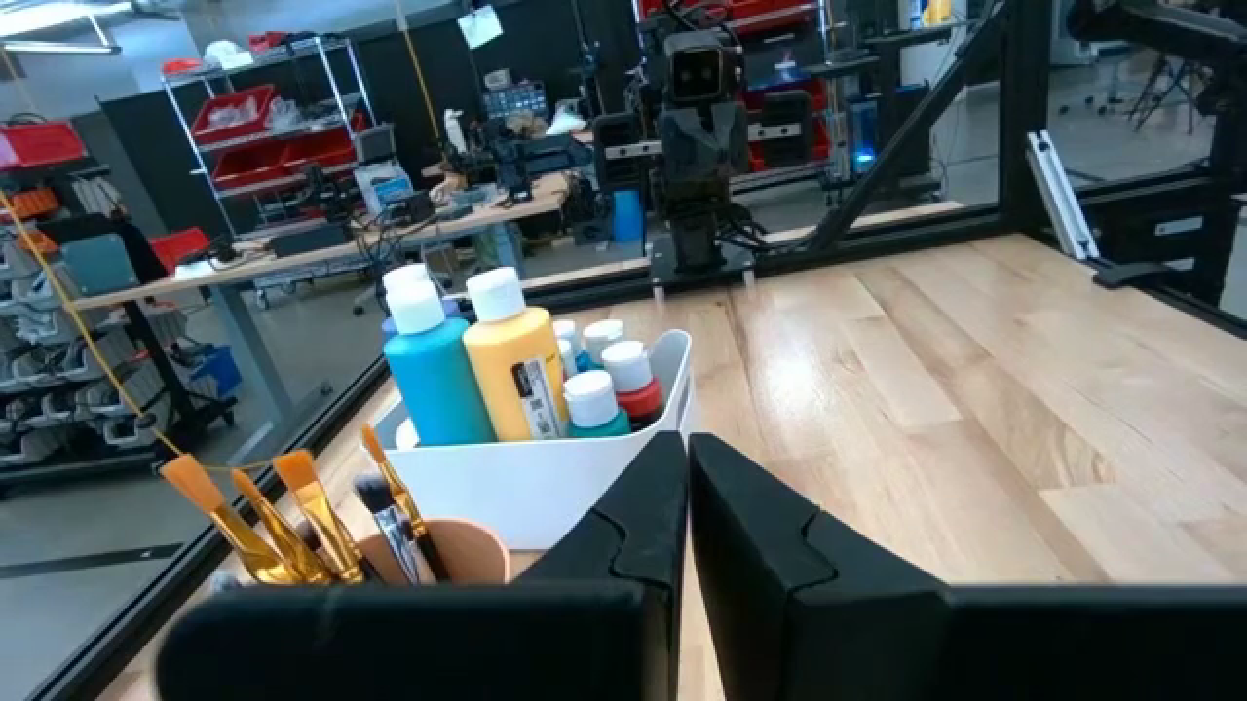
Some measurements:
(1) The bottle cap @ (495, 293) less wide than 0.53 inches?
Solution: No
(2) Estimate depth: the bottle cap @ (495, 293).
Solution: 13.0 inches
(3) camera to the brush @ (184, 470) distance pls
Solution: 7.0 inches
